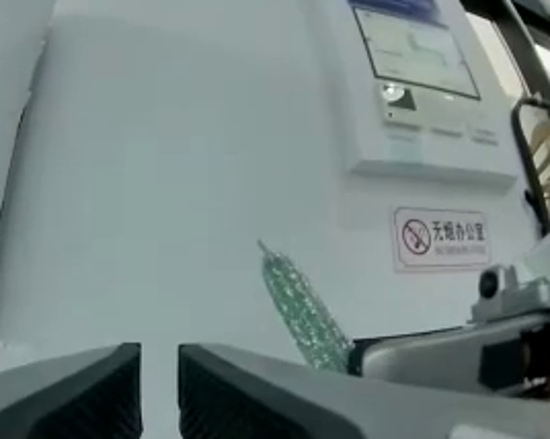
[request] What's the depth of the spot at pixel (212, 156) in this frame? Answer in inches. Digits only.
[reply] 19.6
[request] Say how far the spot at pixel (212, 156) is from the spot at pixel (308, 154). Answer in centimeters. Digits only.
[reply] 17.1
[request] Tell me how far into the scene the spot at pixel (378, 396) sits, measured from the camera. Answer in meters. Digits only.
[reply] 0.071
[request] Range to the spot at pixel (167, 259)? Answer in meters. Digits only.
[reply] 0.436
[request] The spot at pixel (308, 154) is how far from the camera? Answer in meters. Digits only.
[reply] 0.558
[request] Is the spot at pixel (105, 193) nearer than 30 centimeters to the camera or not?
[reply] no
